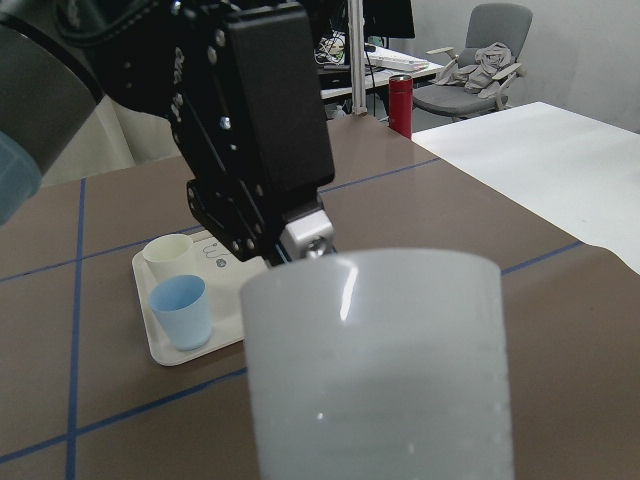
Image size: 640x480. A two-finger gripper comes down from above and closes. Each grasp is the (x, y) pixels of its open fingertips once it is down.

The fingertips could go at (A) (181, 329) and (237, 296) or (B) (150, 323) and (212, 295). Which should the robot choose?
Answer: B

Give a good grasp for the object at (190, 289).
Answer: [[149, 320], [214, 297]]

